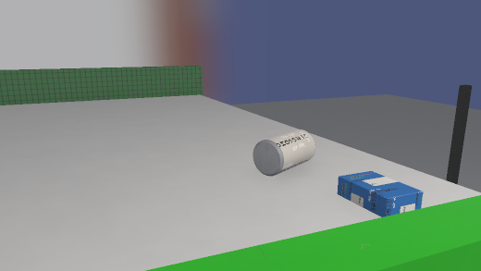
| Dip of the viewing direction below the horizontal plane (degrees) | 13 degrees |
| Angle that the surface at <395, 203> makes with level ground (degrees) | 90 degrees |
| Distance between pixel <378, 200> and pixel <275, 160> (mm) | 213 millimetres |
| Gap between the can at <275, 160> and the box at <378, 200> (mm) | 110 millimetres |
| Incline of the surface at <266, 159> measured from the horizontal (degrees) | 90 degrees |
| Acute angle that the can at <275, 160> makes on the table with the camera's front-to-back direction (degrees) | 38 degrees |
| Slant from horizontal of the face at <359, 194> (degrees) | 90 degrees |
